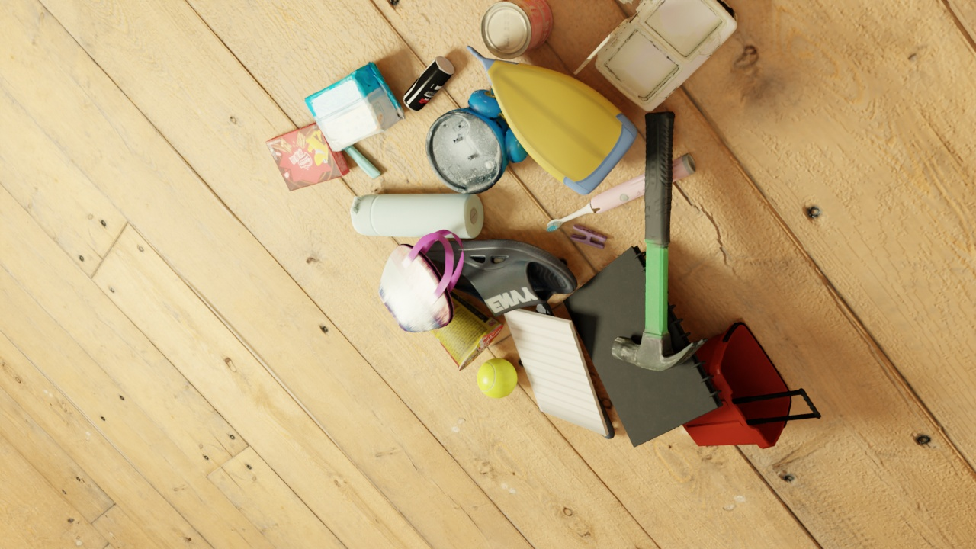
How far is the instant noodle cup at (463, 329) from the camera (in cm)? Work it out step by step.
Edges: (450, 293), (494, 339)
Physical span ≈ 10.0 cm
Span in pixels = √((494 − 450)² + (339 − 293)²) = 64 px
Focal length ≈ 700 px
Depth = focal length × physical span ÷ span in pixels = 700 × 10.0 ÷ 64 = 109.4 cm
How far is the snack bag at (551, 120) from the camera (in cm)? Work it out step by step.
Edges: (466, 47), (613, 166)
Physical span ≈ 22.3 cm
Span in pixels = √((613 − 466)² + (166 − 47)²) = 189 px
Depth = focal length × physical span ÷ span in pixels = 700 × 22.3 ÷ 189 = 82.6 cm
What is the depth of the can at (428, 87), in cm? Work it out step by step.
Edges: (449, 60), (407, 107)
Physical span ≈ 8.5 cm
Span in pixels = √((449 − 407)² + (107 − 60)²) = 63 px
Depth = focal length × physical span ÷ span in pixels = 700 × 8.5 ÷ 63 = 94.4 cm
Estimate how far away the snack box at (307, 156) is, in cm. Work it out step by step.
Edges: (281, 174), (341, 152)
Physical span ≈ 10.1 cm
Span in pixels = √((341 − 281)² + (174 − 152)²) = 64 px
Depth = focal length × physical span ÷ span in pixels = 700 × 10.1 ÷ 64 = 110.5 cm
